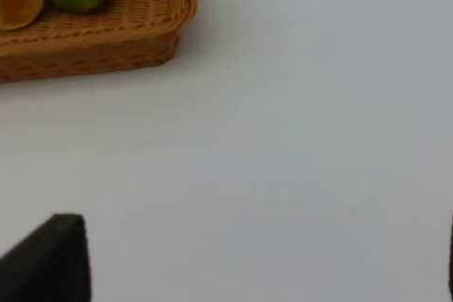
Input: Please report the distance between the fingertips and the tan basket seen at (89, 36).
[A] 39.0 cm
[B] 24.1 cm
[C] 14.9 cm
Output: [A]
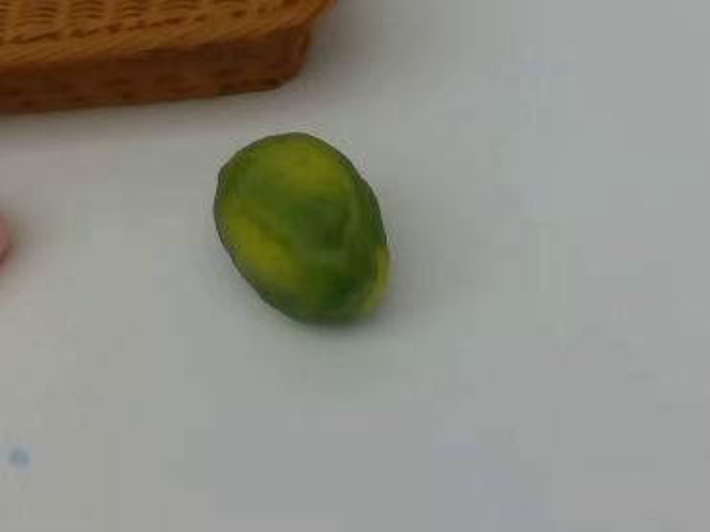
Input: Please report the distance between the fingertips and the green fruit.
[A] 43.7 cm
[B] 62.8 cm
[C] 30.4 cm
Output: [C]
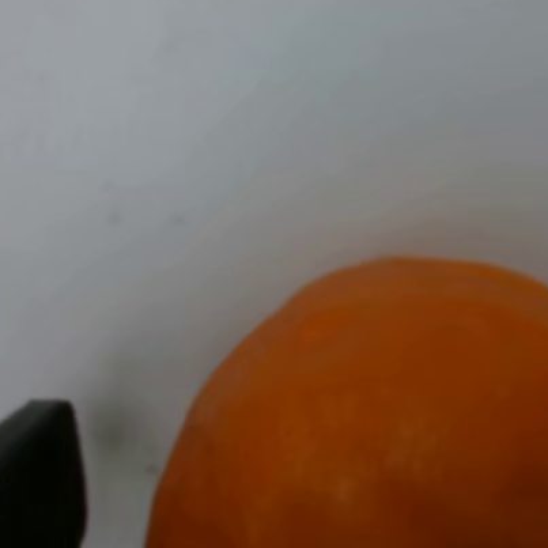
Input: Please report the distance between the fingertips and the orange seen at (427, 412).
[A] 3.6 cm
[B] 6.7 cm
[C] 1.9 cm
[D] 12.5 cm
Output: [A]
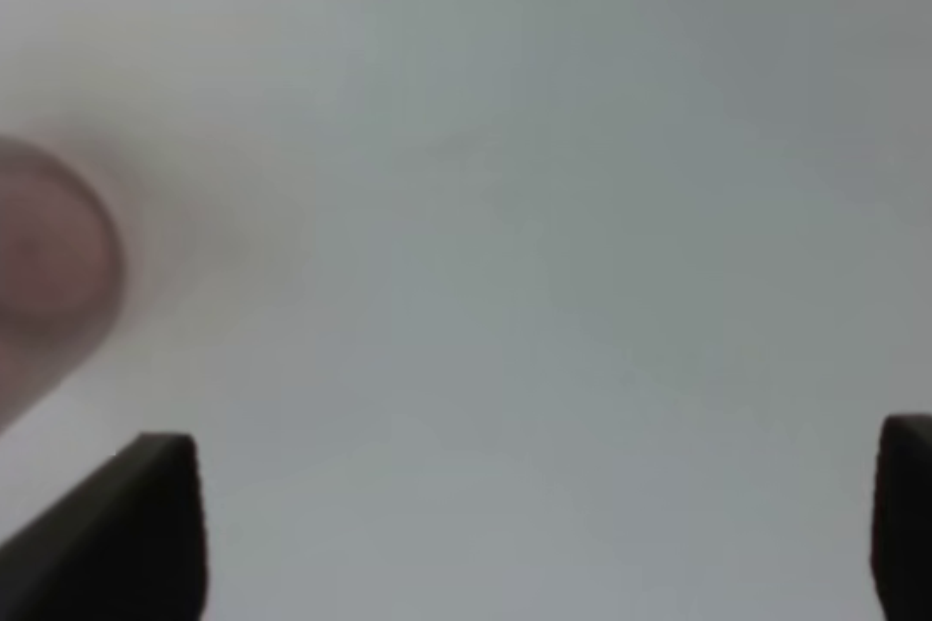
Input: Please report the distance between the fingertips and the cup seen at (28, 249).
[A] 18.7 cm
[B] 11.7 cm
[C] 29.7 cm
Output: [A]
